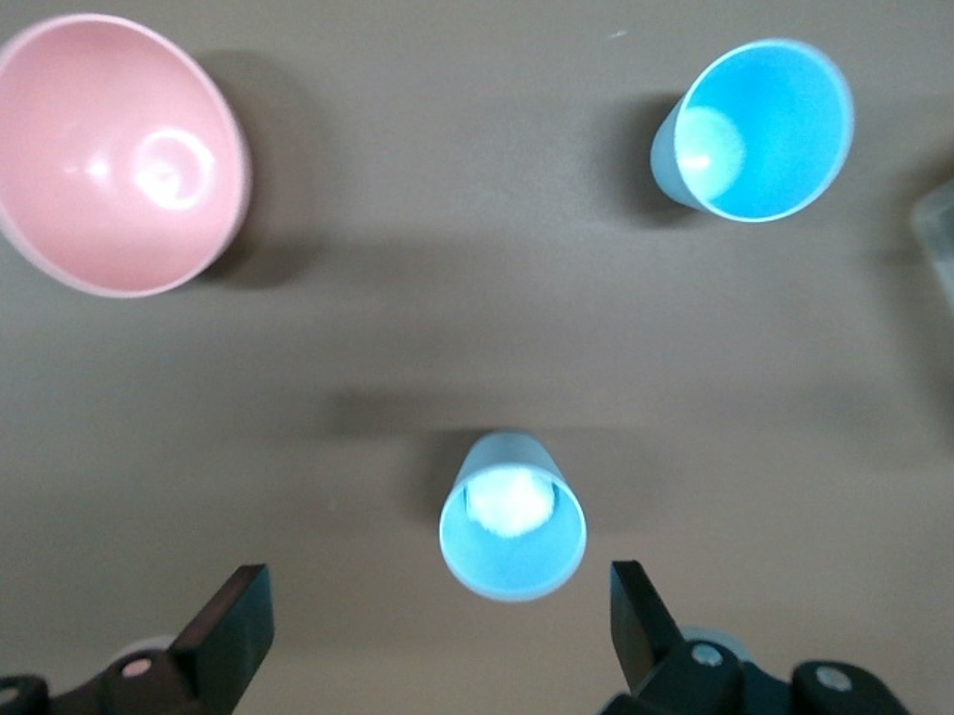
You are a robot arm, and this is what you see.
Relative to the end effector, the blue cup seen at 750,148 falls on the right.
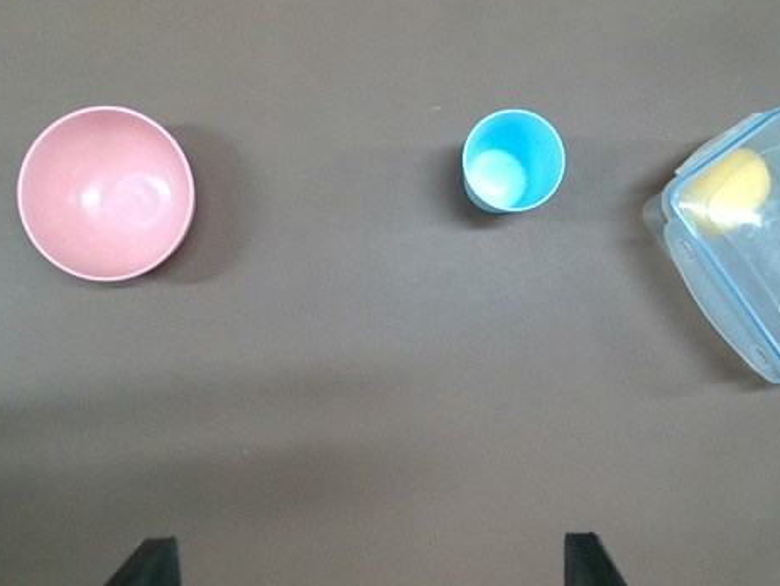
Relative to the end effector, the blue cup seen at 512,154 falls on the right.
